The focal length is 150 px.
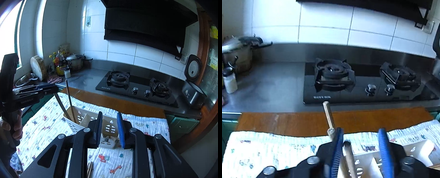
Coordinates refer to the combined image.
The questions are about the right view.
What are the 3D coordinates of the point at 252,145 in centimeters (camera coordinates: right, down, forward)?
(-24.2, 15.7, 37.4)

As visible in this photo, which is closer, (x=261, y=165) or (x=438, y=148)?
(x=261, y=165)

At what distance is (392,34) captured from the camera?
37.85 inches

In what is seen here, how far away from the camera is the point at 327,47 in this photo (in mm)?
947

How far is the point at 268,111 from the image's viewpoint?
52.5 cm

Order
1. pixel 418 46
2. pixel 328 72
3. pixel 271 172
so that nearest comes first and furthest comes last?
pixel 271 172 < pixel 328 72 < pixel 418 46

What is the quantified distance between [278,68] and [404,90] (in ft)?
2.425

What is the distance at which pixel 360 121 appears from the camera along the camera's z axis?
50.9 cm

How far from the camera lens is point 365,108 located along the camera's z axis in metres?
0.596

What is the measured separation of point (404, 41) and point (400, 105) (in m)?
0.618

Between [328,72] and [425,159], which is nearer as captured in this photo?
[425,159]

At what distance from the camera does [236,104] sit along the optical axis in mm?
541

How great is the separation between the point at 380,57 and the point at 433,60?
0.547 m

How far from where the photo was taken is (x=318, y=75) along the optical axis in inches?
28.51

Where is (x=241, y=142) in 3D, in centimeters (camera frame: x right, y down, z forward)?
(-28.0, 15.3, 37.5)

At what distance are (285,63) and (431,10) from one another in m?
1.154

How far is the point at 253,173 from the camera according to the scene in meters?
0.297
